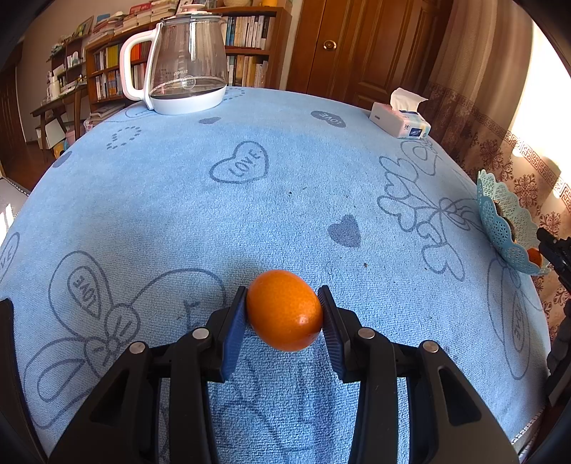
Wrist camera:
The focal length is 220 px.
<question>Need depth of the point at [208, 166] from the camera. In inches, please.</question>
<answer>around 8.2 in</answer>
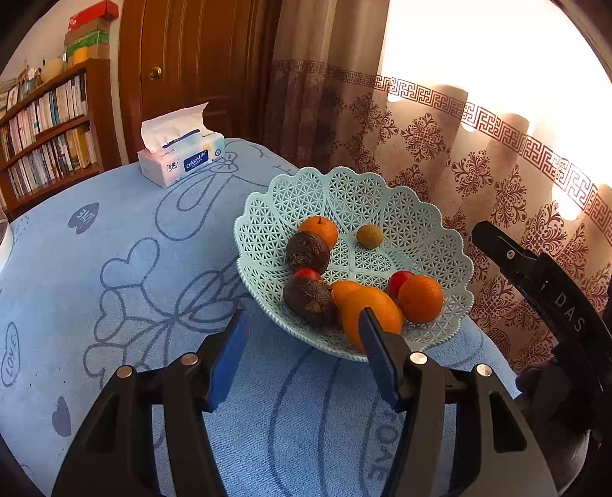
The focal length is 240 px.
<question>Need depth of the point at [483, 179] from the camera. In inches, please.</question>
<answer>around 15.9 in</answer>
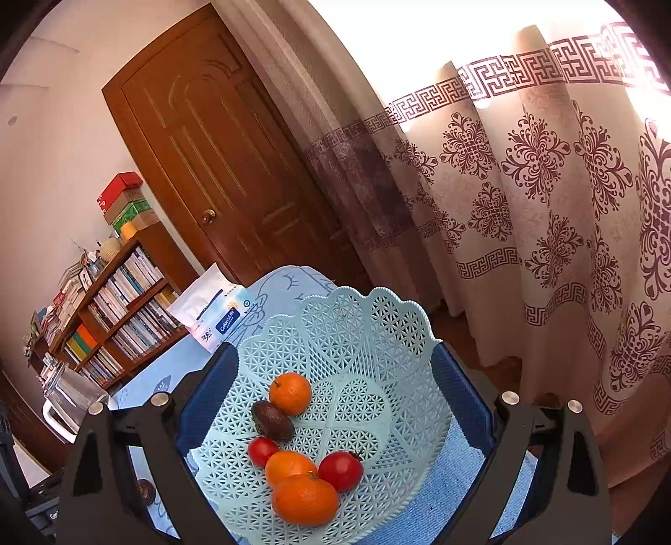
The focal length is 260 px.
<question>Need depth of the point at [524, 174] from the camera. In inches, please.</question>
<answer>around 9.8 in</answer>
